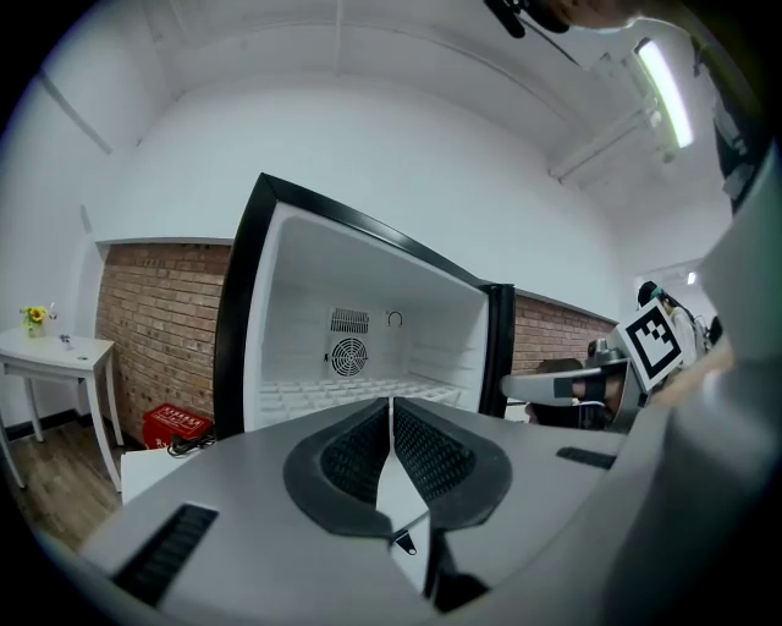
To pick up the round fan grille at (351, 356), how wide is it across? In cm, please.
The true width of the round fan grille at (351, 356) is 7.9 cm.
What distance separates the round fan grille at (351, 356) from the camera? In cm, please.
The image puts the round fan grille at (351, 356) at a depth of 37.1 cm.
